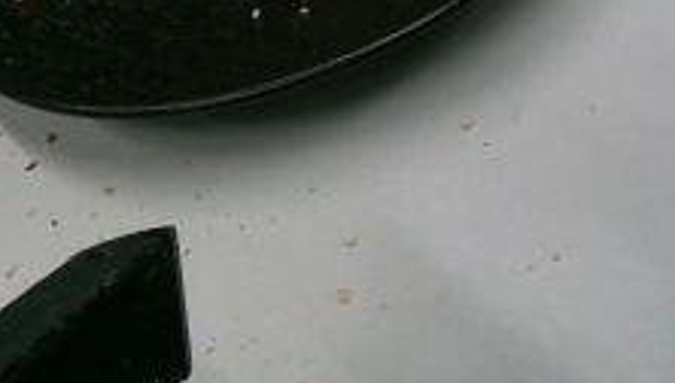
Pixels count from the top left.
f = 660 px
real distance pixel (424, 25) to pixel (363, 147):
3 cm
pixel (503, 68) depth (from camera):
16 cm
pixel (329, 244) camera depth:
15 cm
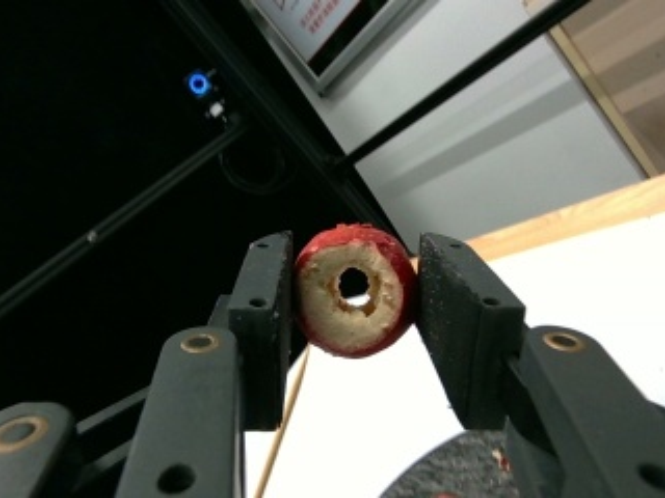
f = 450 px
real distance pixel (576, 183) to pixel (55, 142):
167 cm
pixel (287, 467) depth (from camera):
41 cm
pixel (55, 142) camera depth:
127 cm
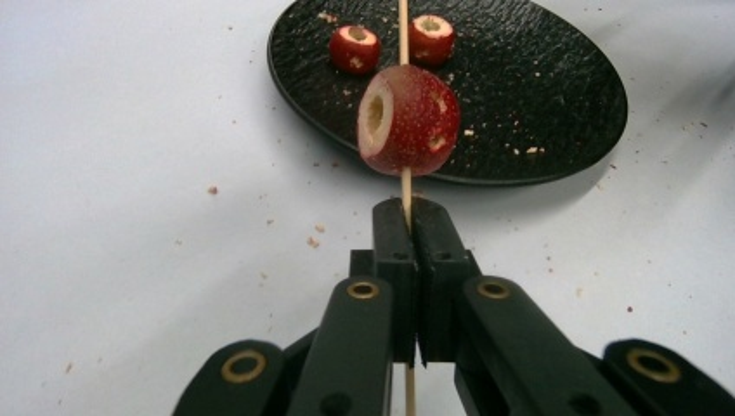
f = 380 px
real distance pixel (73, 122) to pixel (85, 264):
9 cm
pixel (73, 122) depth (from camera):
19 cm
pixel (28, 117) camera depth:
19 cm
